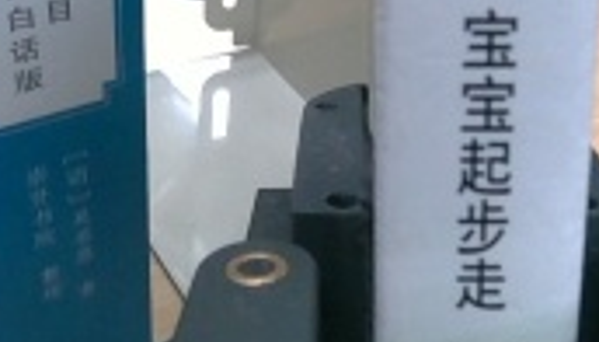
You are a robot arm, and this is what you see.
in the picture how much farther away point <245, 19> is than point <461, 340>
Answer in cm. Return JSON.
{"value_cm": 25.0}
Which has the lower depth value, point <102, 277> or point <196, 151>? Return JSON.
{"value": "point <102, 277>"}
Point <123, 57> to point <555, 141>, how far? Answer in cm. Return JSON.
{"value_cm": 6.4}
